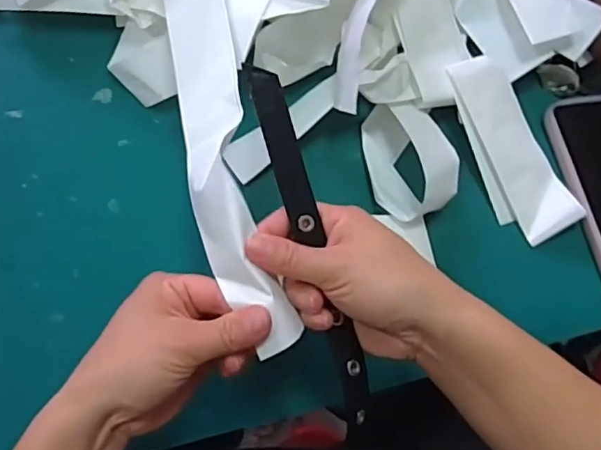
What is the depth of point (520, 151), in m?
0.425
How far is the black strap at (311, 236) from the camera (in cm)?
32.6
